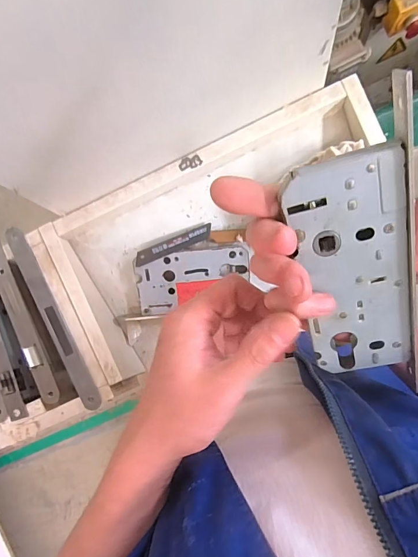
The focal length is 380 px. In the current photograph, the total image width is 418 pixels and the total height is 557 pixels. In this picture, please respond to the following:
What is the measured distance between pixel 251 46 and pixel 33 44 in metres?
0.170

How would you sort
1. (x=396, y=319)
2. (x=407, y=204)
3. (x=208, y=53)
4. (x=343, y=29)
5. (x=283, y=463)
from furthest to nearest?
(x=343, y=29) → (x=208, y=53) → (x=283, y=463) → (x=396, y=319) → (x=407, y=204)

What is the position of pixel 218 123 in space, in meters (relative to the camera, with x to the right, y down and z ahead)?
(0.013, -0.161, 0.435)

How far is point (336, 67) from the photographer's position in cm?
91.5

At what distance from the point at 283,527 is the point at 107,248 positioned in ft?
1.262

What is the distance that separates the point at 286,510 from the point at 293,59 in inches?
15.24

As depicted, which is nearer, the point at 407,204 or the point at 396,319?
the point at 407,204

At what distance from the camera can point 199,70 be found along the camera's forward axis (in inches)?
13.54

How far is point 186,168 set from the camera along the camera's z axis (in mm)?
460

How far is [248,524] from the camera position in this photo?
0.197 m

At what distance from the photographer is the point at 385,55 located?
3.686 feet

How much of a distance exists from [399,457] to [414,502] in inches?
0.97

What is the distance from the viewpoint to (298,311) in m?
0.210

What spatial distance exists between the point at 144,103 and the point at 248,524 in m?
0.338

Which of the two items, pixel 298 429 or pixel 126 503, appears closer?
pixel 126 503

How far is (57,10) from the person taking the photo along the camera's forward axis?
254 millimetres

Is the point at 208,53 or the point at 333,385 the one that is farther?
the point at 208,53

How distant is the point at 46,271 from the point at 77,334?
0.273ft

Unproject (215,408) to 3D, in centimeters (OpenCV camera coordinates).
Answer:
(0.4, 7.8, 21.5)

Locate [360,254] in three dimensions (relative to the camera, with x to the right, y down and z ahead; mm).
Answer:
(85, -13, 207)

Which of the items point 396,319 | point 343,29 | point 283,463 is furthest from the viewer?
point 343,29

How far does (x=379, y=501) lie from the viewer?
0.571ft

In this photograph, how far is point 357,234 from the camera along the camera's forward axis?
202 mm
